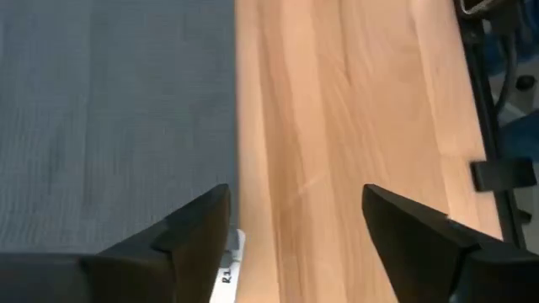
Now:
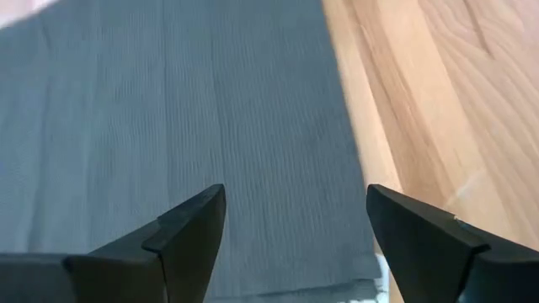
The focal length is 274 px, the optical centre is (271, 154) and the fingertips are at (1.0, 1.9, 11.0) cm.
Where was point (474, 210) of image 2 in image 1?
[316, 199]
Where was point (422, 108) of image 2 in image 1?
[297, 112]
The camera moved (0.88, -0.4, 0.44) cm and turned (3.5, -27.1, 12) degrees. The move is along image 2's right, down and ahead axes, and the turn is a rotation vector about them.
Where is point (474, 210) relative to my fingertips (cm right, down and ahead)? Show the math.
In image 1: (316, 199)
Lens distortion: small, but the shift is too small to rely on once the turn is undone
Depth ≈ 15.2 cm
Right of the camera ≈ 11.4 cm
Down from the camera ≈ 3.2 cm
From the fingertips = (right, down, depth) - fingertips = (11.4, 3.2, 15.2) - (1.0, 1.9, 11.0) = (10.4, 1.3, 4.2) cm
Between the fingers? no
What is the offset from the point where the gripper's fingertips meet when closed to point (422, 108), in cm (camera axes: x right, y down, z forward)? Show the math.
In image 1: (297, 112)
Lens distortion: small, but the shift is too small to rely on once the turn is undone
Depth ≈ 17.3 cm
Right of the camera = (x - centre x) × depth / focal length = (422 - 271) × 17.3 / 274 = 9.5 cm
Down from the camera = (y - centre y) × depth / focal length = (108 - 154) × 17.3 / 274 = -2.9 cm
From the fingertips = (right, down, depth) - fingertips = (9.5, -2.9, 17.3) - (1.0, 1.9, 11.0) = (8.5, -4.8, 6.3) cm
Between the fingers? no
